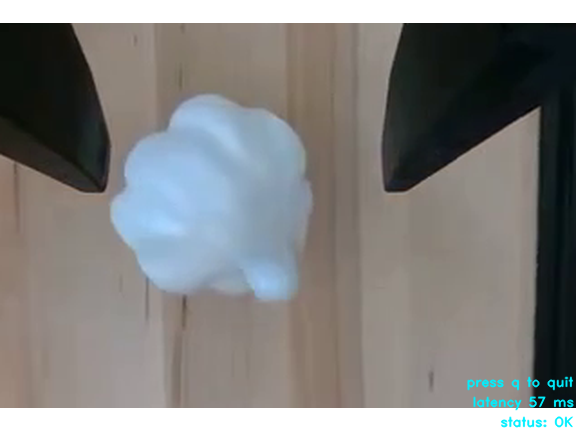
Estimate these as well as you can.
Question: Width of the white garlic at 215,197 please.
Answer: approximately 5.3 centimeters

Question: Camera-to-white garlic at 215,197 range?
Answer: approximately 15.2 centimeters

